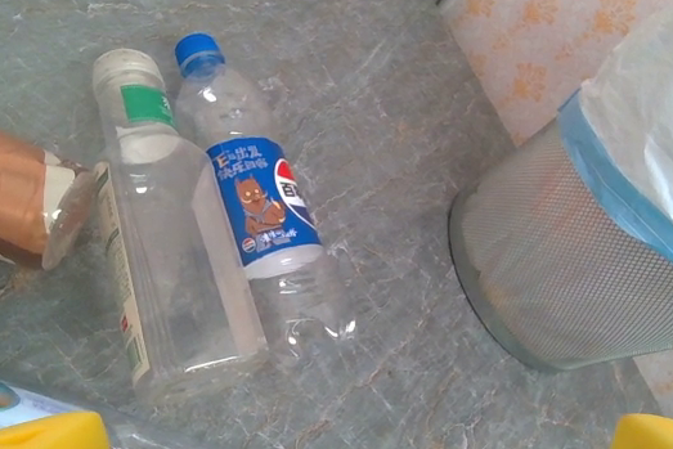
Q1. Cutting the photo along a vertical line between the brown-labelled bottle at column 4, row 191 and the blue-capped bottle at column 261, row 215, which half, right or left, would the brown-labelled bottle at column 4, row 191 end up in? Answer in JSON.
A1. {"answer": "left"}

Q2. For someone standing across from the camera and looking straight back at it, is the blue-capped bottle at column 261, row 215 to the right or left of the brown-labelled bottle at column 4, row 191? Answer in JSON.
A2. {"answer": "left"}

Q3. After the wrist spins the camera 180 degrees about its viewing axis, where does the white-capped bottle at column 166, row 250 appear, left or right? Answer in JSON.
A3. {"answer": "right"}

